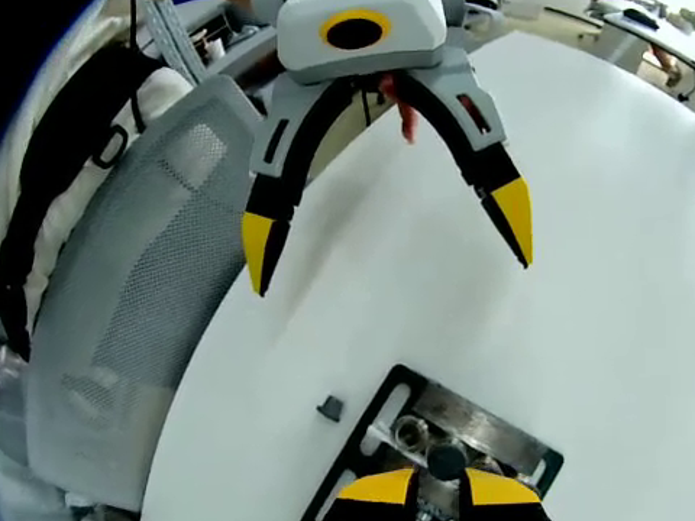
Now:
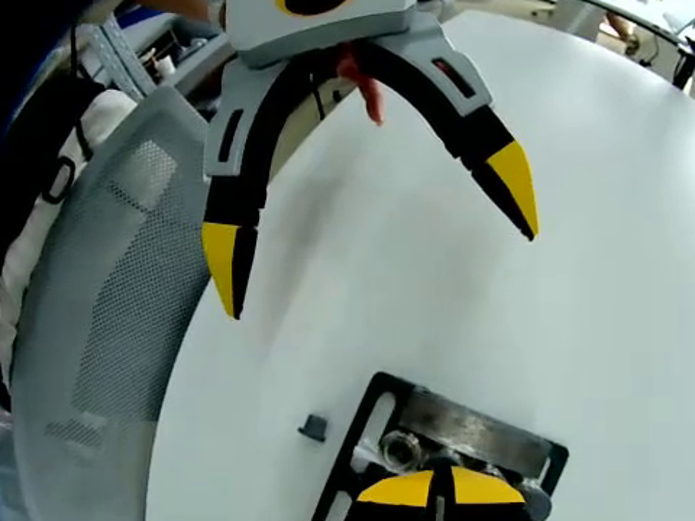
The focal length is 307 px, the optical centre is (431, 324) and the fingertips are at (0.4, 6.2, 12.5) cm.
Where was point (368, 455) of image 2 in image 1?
[380, 435]
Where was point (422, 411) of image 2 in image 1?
[434, 402]
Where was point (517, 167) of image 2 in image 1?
[519, 202]
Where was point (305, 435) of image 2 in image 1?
[322, 413]
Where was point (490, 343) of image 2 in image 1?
[500, 350]
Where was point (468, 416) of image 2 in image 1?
[475, 411]
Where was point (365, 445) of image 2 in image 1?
[378, 426]
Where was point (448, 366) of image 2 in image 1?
[459, 366]
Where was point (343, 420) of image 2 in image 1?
[360, 404]
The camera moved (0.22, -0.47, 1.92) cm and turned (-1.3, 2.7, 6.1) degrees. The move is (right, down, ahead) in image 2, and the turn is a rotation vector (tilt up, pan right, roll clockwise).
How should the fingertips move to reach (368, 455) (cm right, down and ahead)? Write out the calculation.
Match in image 1: (380, 435)
Lens distortion: too large to triangulate
Estimated depth ≈ 14.4 cm
Right of the camera ≈ -3.2 cm
Down from the camera ≈ 6.6 cm
From the fingertips = (right, down, depth) - fingertips = (-3.2, 6.6, 14.4) - (0.4, 6.2, 12.5) = (-3.6, 0.4, 1.9) cm
Would the fingertips close on that exact spot? no
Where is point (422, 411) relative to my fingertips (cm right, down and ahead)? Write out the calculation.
Match in image 1: (434, 402)
Lens distortion: too large to triangulate
Estimated depth ≈ 14.9 cm
Right of the camera = (x - centre x) · depth / focal length = (422 - 431) · 14.9 / 307 = -0.4 cm
Down from the camera = (y - centre y) · depth / focal length = (411 - 324) · 14.9 / 307 = 4.2 cm
From the fingertips = (right, down, depth) - fingertips = (-0.4, 4.2, 14.9) - (0.4, 6.2, 12.5) = (-0.8, -2.0, 2.4) cm
Would the fingertips close on that exact spot? no
